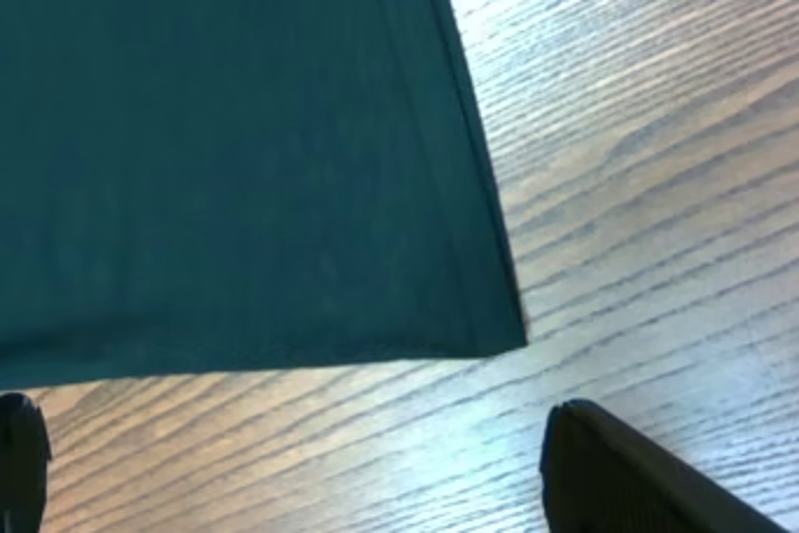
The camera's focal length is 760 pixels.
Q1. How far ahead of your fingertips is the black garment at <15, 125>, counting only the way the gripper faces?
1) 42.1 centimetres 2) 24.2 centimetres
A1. 2

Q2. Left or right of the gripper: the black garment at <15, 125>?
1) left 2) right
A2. 1

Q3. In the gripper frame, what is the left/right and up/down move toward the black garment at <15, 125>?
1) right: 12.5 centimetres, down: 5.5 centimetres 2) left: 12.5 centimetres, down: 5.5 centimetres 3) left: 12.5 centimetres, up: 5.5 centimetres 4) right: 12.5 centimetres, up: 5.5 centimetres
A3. 2

